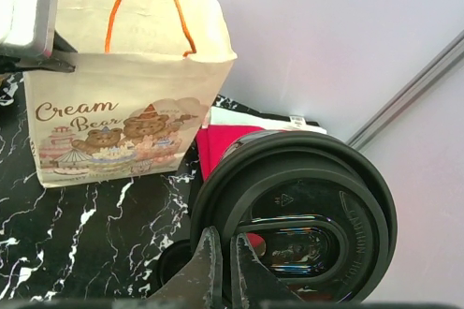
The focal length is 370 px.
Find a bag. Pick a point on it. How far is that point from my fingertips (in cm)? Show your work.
Where the fingertips would meet: pixel (226, 239), depth ≈ 14.9 cm
Bag: pixel (120, 117), depth ≈ 43.1 cm
Ahead = object depth - fingertip depth = 43.1 - 14.9 = 28.2 cm
Right of the fingertips ≈ -12.9 cm
Down from the fingertips ≈ -10.6 cm
Total distance = sqrt(ahead^2 + right^2 + down^2) = sqrt(28.2^2 + (-12.9)^2 + (-10.6)^2) = 32.8 cm
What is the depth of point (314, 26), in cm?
59.1
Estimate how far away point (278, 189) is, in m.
0.14
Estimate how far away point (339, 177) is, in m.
0.14
